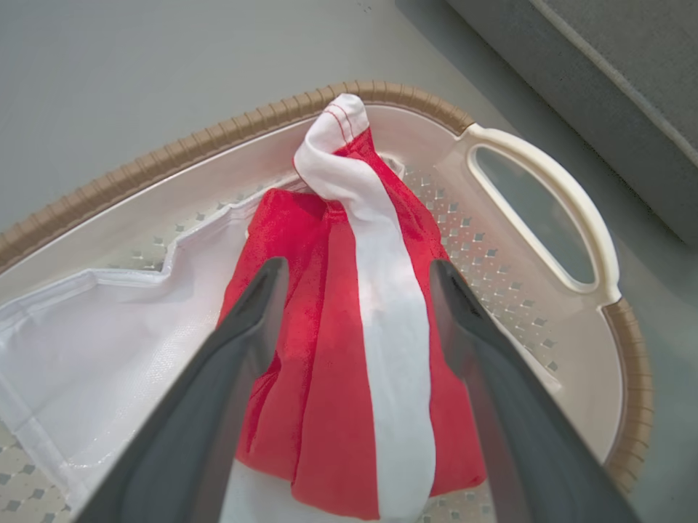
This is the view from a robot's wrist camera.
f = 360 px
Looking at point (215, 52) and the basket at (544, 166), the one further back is point (215, 52).
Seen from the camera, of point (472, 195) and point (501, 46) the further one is point (501, 46).
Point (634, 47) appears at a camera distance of 25.5 cm.
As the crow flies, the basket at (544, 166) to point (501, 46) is 27.1 cm.
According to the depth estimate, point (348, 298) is 17.6 cm from the camera.
